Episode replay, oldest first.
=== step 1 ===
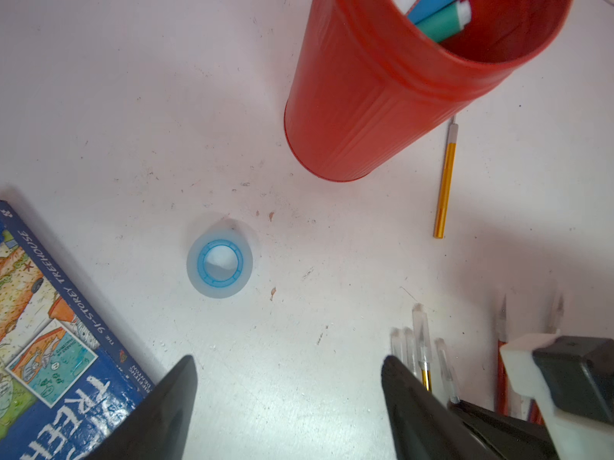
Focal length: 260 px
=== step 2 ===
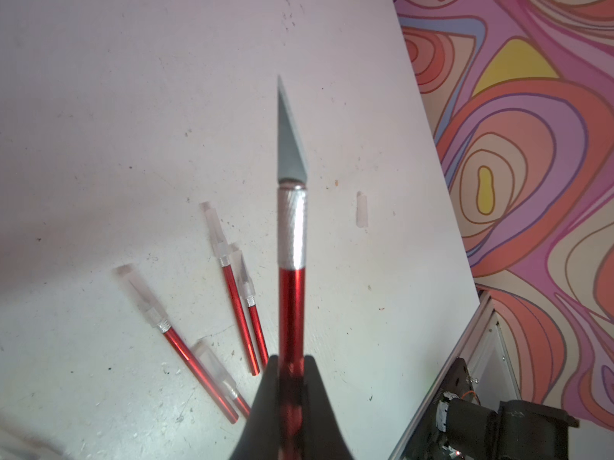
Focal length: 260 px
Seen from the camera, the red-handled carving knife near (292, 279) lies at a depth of 0.072 metres.
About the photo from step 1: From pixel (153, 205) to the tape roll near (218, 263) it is 0.070 metres.
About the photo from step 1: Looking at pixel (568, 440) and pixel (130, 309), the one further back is pixel (130, 309).
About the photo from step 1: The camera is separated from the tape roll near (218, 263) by 0.210 metres.
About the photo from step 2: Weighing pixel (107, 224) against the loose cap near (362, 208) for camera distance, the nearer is pixel (107, 224).
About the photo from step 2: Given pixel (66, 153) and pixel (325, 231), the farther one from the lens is pixel (325, 231).
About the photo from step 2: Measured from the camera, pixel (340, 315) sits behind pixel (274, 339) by 0.061 metres.
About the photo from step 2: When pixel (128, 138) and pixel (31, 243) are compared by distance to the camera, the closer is pixel (31, 243).
